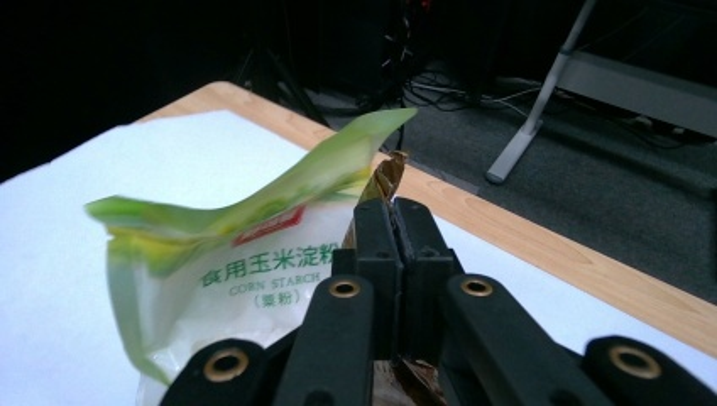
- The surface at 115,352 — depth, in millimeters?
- I'd say 261mm.
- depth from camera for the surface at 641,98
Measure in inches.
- Its depth is about 52.0in.
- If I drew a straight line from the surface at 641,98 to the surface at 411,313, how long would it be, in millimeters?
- approx 1652mm
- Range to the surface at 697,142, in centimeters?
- About 164.6cm from the camera.
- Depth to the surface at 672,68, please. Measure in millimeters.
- I'd estimate 1412mm.
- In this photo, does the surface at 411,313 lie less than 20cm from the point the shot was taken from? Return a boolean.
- True
